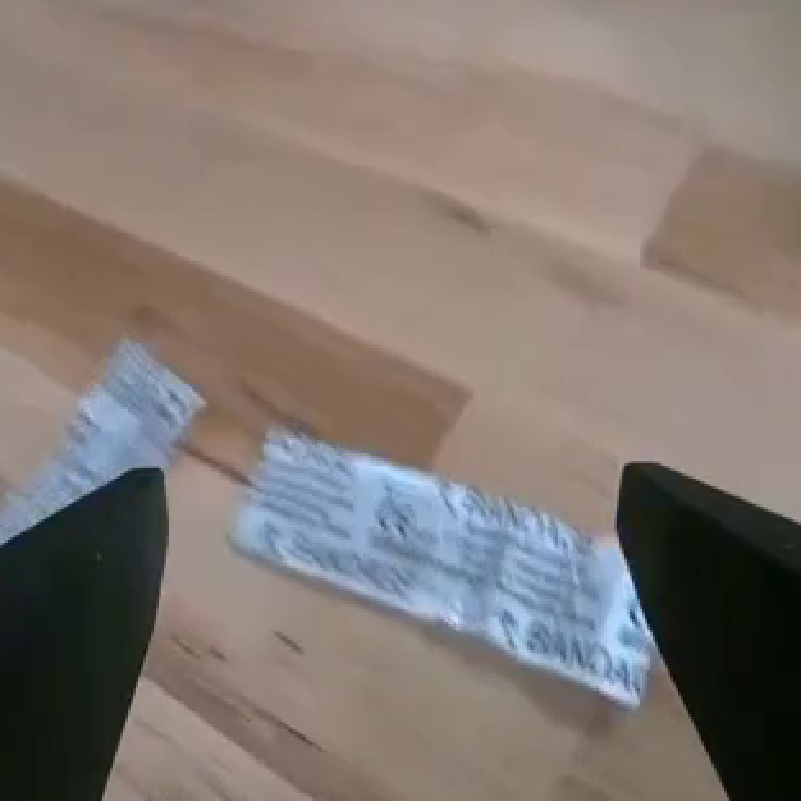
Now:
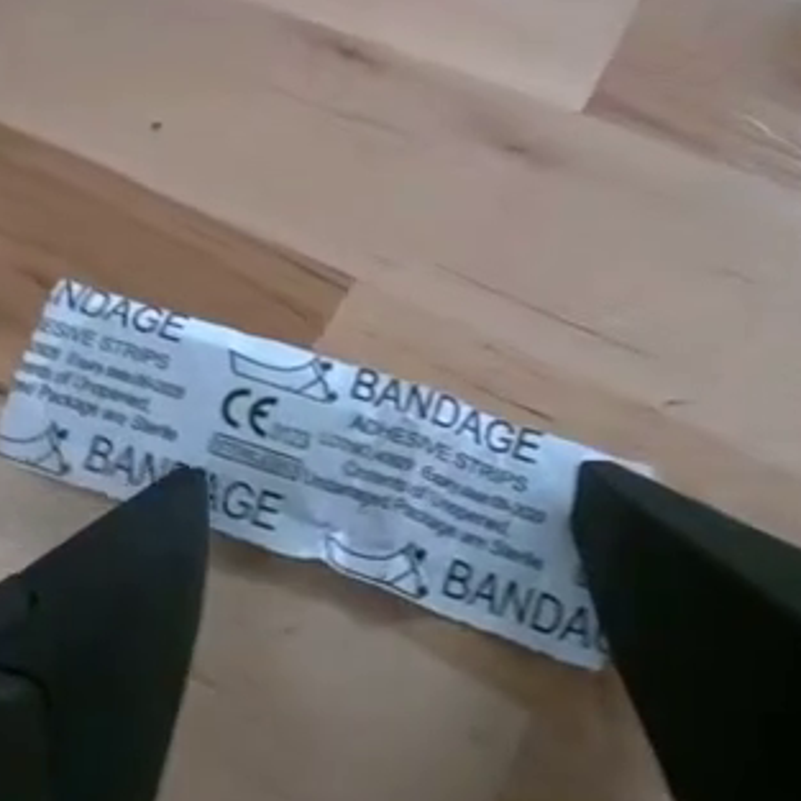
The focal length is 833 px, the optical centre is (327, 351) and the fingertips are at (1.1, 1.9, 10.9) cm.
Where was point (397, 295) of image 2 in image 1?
[505, 403]
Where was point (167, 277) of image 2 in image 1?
[341, 390]
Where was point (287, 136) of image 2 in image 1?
[420, 293]
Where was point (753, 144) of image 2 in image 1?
[770, 290]
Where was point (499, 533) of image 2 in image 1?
[567, 605]
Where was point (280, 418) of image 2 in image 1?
[416, 524]
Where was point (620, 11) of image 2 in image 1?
[667, 183]
